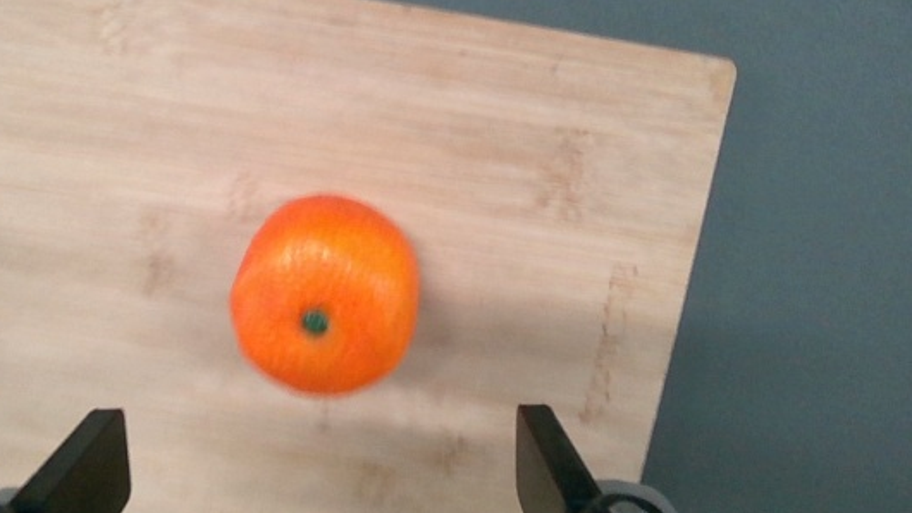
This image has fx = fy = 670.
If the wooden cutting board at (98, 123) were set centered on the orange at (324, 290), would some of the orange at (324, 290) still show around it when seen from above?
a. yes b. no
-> b
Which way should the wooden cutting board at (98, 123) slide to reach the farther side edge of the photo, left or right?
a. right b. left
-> a
